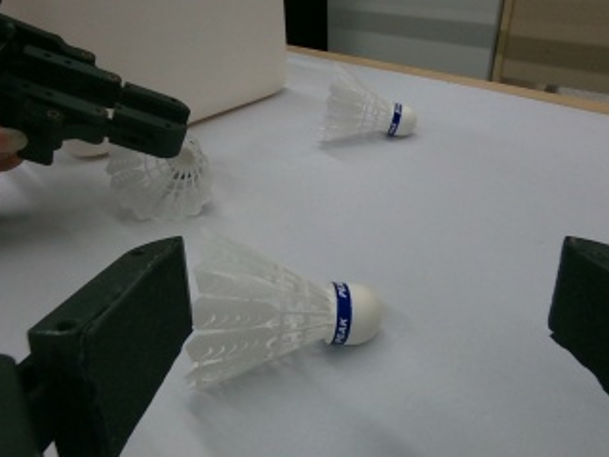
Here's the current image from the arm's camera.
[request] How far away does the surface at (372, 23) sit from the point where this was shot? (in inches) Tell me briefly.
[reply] The depth of the surface at (372, 23) is 61.4 inches.
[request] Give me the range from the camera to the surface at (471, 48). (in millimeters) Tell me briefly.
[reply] In this image, the depth of the surface at (471, 48) is roughly 1371 millimeters.
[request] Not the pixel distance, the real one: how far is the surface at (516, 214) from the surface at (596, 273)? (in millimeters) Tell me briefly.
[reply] Measured point to point, the surface at (516, 214) and the surface at (596, 273) are 181 millimeters apart.
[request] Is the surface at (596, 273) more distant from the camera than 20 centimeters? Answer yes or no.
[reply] No.
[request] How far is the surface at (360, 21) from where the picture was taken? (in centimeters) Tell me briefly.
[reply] The surface at (360, 21) is at a depth of 158.8 centimeters.
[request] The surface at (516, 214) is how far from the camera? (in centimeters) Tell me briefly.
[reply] Measured from the camera, the surface at (516, 214) is 24.5 centimeters away.
